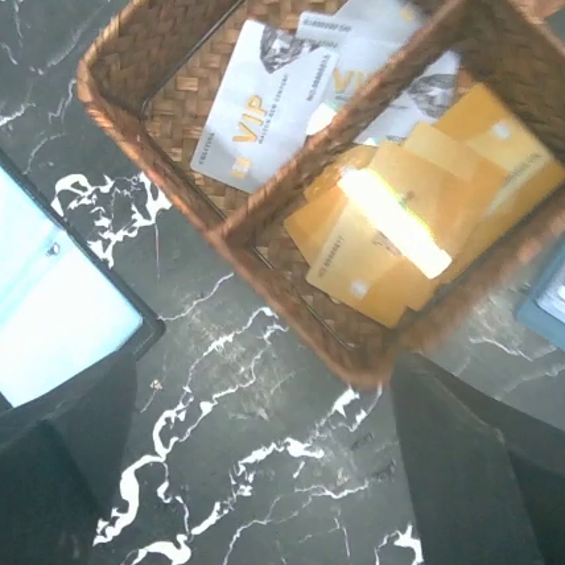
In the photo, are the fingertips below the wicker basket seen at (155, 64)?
Yes.

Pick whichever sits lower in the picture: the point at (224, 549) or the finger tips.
The point at (224, 549).

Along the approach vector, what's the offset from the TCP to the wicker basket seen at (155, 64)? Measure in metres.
Approx. 0.193 m.

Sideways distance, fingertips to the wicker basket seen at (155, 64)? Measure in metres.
Left 0.054 m.

